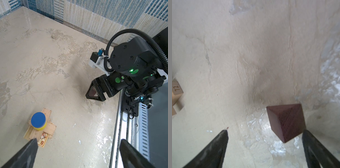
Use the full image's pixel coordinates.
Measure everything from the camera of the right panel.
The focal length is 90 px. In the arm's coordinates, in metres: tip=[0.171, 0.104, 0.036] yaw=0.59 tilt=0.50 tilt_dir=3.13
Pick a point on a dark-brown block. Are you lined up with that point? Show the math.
Dark-brown block: pixel (286, 122)
Where the gripper would land: (270, 125)
Error right in the image ≈ 0.019 m
Error up in the image ≈ 0.015 m
Image right, in the arm's axes = (cos(yaw), sin(yaw)) = (cos(0.59), sin(0.59)) = (0.831, 0.556)
Image up, in the arm's axes = (-sin(yaw), cos(yaw)) = (-0.556, 0.831)
Move = error right × image right + error up × image up = 0.019 × (0.831, 0.556) + 0.015 × (-0.556, 0.831) = (0.007, 0.023) m
Target = tip + move = (0.171, 0.104) + (0.007, 0.023) = (0.178, 0.127) m
Distance to move = √(0.007² + 0.023²) = 0.024 m
Lined up (within 0.02 m)? 0.024 ≥ 0.02, so no
